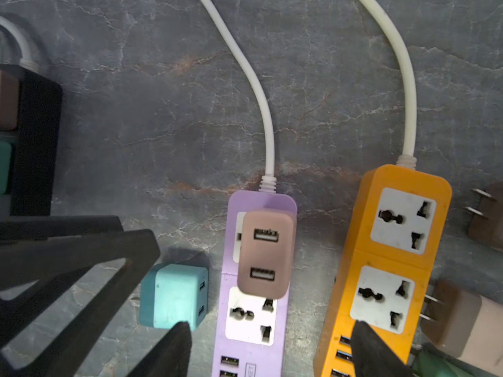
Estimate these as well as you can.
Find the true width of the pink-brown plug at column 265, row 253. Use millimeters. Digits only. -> 26
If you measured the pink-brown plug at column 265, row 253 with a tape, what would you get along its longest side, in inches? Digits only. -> 1.6
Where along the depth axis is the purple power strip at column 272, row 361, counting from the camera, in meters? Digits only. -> 0.160
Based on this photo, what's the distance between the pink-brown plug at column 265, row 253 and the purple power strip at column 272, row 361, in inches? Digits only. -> 3.5
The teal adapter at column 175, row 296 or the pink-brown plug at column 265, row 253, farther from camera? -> teal adapter
